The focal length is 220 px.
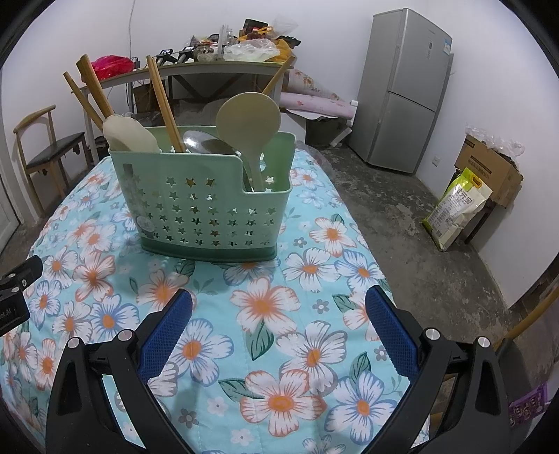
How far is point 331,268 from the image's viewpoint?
250 millimetres

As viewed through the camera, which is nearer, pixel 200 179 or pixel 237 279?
pixel 200 179

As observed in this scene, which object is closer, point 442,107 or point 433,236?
point 433,236

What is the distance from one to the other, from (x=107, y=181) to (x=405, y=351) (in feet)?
1.589

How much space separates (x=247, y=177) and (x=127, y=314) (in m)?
0.188

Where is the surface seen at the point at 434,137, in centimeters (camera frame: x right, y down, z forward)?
(155.5, -92.6, 155.2)

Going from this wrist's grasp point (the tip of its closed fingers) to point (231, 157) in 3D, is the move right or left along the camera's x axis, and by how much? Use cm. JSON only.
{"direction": "left", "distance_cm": 3.5}

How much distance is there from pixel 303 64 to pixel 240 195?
2.130 meters

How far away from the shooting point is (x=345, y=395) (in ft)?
0.473

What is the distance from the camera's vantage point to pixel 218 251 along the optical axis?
0.238 meters

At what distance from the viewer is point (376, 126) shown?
1.571 m

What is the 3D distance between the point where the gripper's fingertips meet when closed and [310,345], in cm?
9.4

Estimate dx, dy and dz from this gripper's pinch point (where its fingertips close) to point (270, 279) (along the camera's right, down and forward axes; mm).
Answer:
(-8, 17, 103)

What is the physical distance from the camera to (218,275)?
0.226 metres

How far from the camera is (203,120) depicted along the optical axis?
4.077 ft

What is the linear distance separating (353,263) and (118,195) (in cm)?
37.6

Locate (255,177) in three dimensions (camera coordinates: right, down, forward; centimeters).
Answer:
(-2.1, -5.1, 20.5)

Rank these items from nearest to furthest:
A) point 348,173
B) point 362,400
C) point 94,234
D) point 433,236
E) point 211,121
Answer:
point 362,400, point 94,234, point 433,236, point 211,121, point 348,173

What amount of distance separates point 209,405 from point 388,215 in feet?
4.595

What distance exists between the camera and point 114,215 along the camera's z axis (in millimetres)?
254

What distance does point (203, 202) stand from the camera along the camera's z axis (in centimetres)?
18.5

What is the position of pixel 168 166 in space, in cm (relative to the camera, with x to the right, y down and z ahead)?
(-8.8, -5.2, 15.3)

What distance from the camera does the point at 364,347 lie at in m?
0.181

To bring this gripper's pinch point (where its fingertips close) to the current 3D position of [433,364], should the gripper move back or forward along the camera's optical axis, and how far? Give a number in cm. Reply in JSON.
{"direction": "back", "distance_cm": 8.4}

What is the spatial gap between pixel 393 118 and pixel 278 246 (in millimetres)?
1844

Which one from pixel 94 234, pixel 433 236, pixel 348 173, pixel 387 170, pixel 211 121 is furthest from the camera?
pixel 387 170

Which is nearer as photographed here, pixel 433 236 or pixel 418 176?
pixel 433 236
